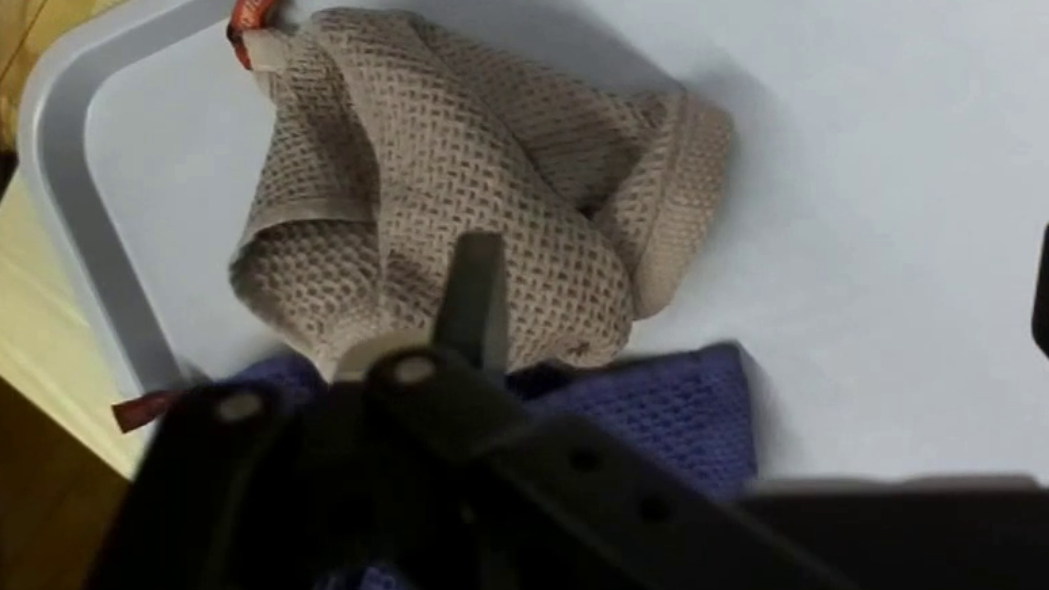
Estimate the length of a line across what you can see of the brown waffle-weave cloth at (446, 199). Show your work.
Actual size ≈ 15.5 cm
Endpoints: (256, 187), (715, 217)
Apparent size = √((715 − 256)² + (217 − 187)²) = 460 px
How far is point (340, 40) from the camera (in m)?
0.312
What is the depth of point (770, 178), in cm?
34.5
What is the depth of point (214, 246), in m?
0.409
